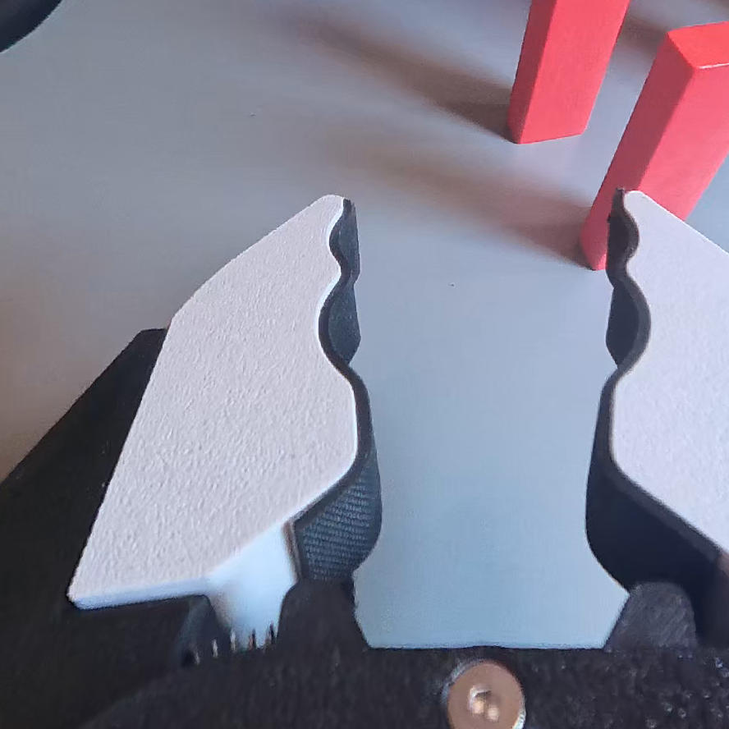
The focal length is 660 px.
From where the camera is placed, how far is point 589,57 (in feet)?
0.66

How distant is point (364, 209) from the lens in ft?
0.75

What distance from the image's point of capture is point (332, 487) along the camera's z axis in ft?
0.25

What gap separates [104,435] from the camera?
86mm

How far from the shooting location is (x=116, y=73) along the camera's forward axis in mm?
257

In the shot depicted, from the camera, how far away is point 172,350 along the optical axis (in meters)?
0.10

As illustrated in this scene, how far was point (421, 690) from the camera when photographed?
5.6 centimetres
